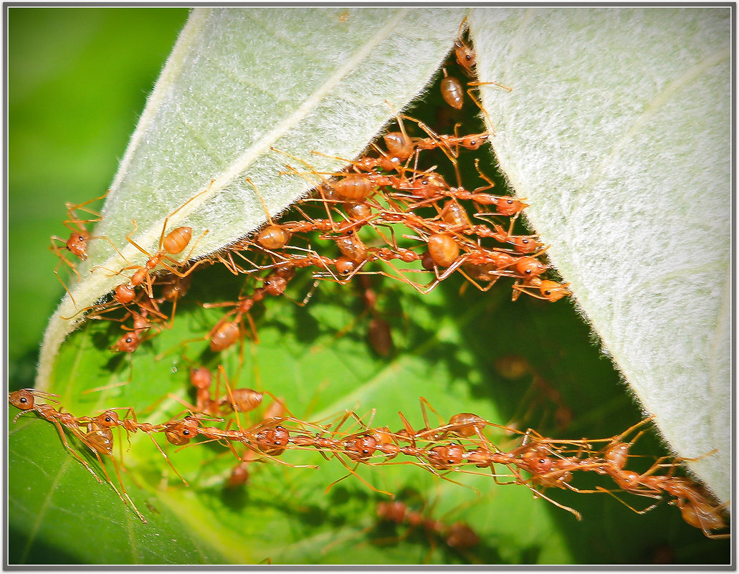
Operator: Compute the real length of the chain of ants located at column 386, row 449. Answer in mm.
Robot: about 55 mm
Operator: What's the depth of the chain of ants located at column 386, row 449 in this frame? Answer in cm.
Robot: about 4.6 cm
